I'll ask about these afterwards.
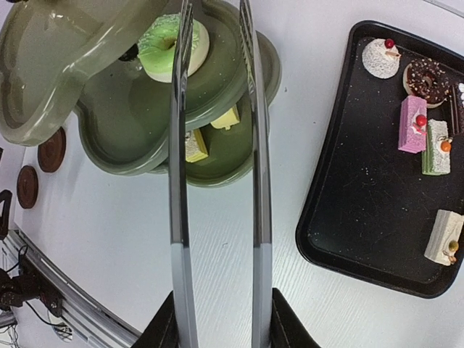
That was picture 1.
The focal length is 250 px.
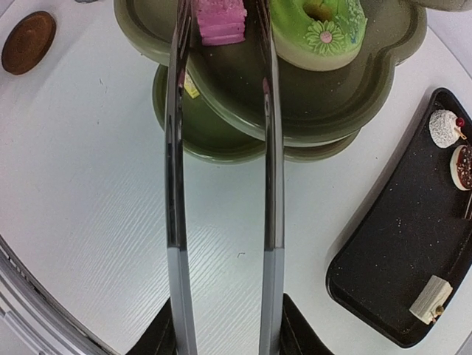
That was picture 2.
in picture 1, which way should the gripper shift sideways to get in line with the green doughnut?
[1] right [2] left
2
